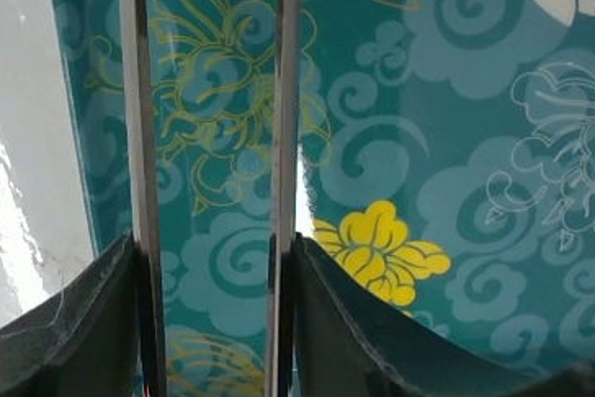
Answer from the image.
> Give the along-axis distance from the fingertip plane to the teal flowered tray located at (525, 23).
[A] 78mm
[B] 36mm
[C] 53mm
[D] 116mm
A
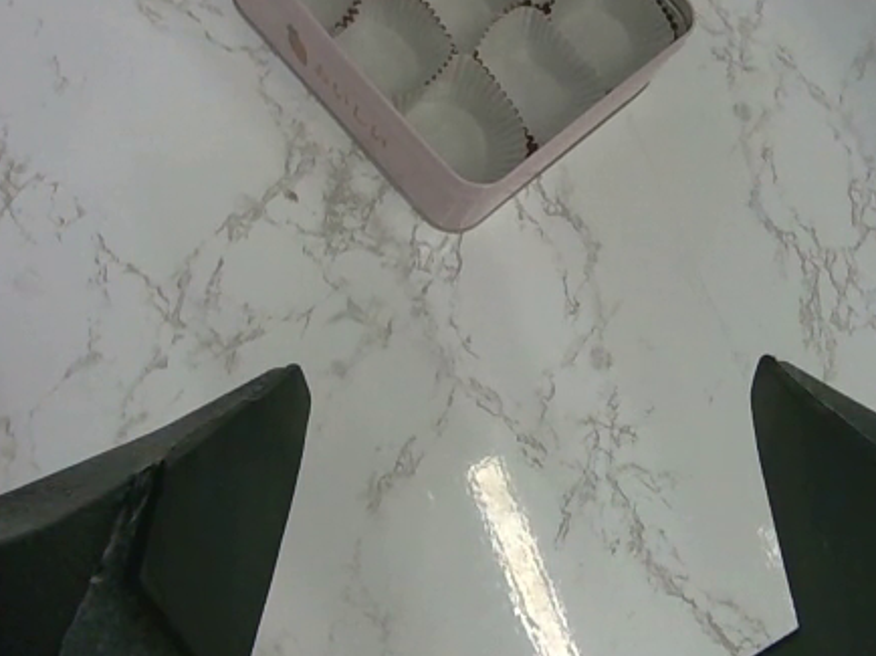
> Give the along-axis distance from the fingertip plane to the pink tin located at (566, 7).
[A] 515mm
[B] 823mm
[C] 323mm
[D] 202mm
C
